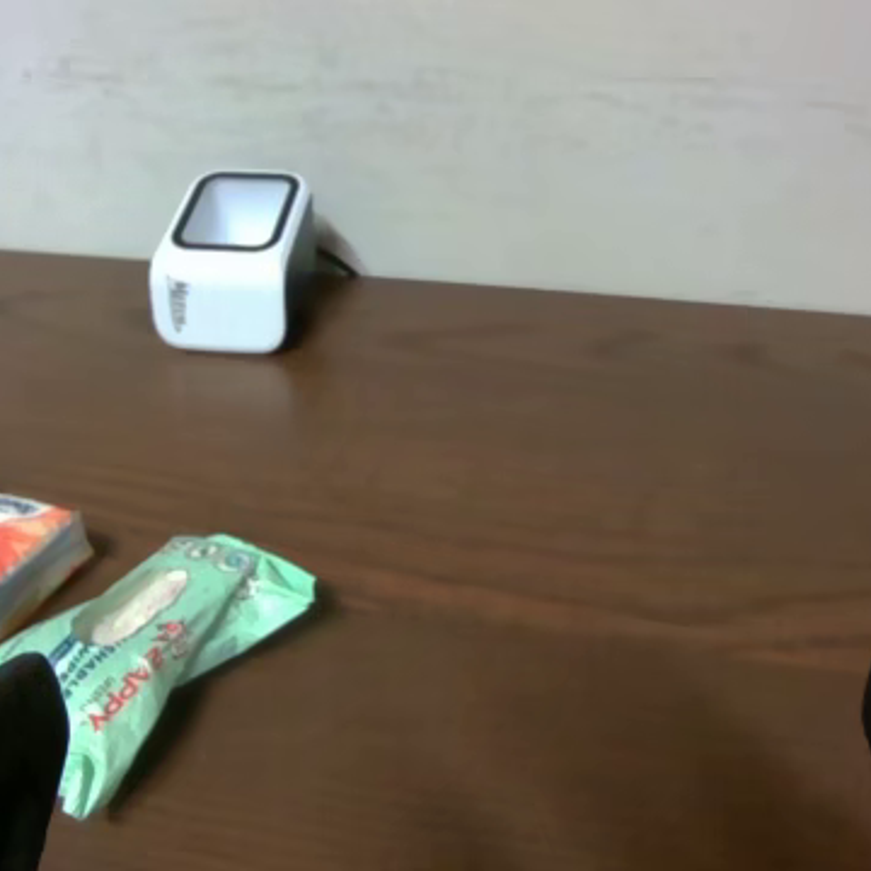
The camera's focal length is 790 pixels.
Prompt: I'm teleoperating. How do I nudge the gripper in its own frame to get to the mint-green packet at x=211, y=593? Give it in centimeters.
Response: left by 9.0, down by 10.5, forward by 16.8

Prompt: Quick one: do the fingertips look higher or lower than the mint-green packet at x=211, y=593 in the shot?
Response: Lower.

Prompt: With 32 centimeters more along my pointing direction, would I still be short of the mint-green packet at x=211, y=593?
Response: No.

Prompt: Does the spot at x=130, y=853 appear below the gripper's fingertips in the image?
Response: Yes.

